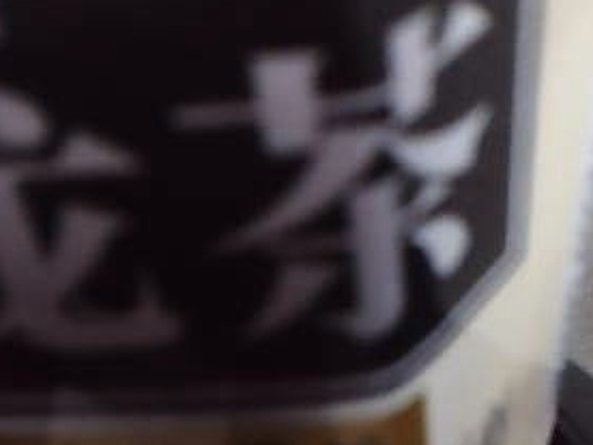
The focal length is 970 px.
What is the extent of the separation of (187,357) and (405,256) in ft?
0.05

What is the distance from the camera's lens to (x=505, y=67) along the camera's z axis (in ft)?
0.21

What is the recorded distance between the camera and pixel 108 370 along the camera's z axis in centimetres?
6.4

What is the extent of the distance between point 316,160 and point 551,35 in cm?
10.0

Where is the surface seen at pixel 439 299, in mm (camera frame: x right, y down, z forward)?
(10, 5, 68)

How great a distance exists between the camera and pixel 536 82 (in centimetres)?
11.6

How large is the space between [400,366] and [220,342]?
1.3 cm

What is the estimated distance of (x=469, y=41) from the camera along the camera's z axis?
0.197ft

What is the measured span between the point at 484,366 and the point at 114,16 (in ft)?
0.14

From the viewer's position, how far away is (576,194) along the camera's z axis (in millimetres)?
176

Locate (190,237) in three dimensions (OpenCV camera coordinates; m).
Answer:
(-0.006, 0.001, 0.059)

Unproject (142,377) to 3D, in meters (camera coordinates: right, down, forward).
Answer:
(-0.010, 0.010, 0.065)

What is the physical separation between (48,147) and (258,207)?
1.3cm

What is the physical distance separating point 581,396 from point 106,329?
5.6 centimetres

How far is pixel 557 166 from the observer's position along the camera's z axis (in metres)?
0.16

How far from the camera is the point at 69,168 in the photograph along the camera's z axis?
5.6cm

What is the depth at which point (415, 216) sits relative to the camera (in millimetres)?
63

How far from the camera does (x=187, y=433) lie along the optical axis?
6.7 centimetres
